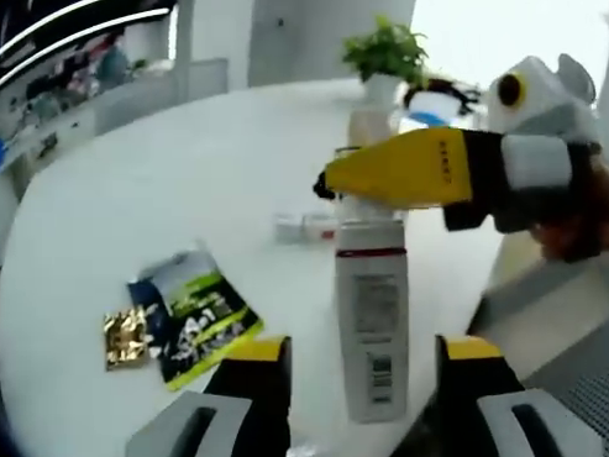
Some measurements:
Taking 1 inch as the threshold, is pixel (378, 315) beyond it from the camera?
yes
Taking 20 inches as the threshold, is pixel (488, 311) beyond it from the camera?
no
Taking 200 inches as the threshold, is pixel (215, 45) beyond it from the camera?
no
Taking 11 inches as the threshold, is pixel (157, 134) beyond it from the camera?
yes
